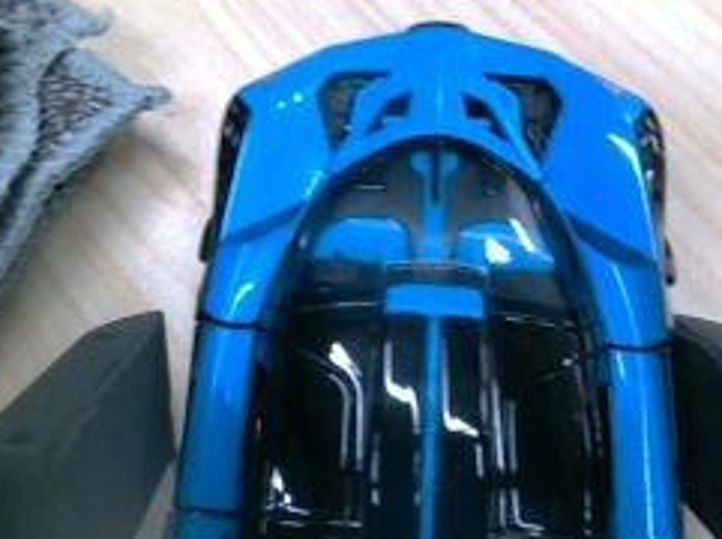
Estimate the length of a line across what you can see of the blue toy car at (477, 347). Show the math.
True size ≈ 5.5 cm
Edges: (196, 347), (666, 347)
Apparent size = 666 - 196 = 470 px
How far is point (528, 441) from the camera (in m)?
0.070
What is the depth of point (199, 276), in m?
0.118
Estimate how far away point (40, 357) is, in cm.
11.4
